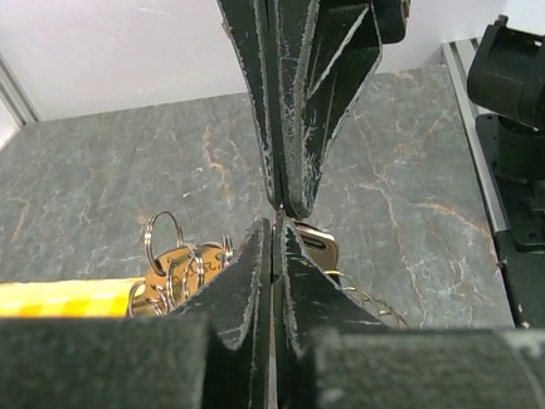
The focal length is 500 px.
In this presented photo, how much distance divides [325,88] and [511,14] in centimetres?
28.3

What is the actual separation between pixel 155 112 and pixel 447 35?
45.4 cm

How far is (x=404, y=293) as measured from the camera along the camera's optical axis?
1.354ft

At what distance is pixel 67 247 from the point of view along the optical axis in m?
0.56

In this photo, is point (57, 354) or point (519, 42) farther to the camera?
point (519, 42)

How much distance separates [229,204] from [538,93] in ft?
1.06

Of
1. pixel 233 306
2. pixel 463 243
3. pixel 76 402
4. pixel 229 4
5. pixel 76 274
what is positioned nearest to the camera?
pixel 76 402

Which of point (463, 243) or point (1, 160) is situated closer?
point (463, 243)

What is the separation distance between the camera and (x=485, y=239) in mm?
432

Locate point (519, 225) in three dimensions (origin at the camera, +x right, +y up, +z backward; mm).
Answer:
(213, -18, -422)

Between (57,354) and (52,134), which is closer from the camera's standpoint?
(57,354)

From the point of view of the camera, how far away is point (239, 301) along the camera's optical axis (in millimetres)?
89

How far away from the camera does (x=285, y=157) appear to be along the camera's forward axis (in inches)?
6.23

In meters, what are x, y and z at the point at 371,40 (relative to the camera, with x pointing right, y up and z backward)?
(0.039, 0.065, -0.190)

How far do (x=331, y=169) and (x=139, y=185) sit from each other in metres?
0.24

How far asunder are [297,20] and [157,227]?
1.435 ft

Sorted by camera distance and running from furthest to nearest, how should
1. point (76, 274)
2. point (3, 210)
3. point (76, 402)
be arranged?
point (3, 210)
point (76, 274)
point (76, 402)

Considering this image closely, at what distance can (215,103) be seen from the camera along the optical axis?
736mm

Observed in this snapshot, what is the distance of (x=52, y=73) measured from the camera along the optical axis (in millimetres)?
824

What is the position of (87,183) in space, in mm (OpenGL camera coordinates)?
(-246, 29, -658)

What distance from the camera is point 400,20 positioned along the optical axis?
185 millimetres

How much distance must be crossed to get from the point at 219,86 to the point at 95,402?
0.79 meters

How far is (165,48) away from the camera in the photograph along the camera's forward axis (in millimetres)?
760
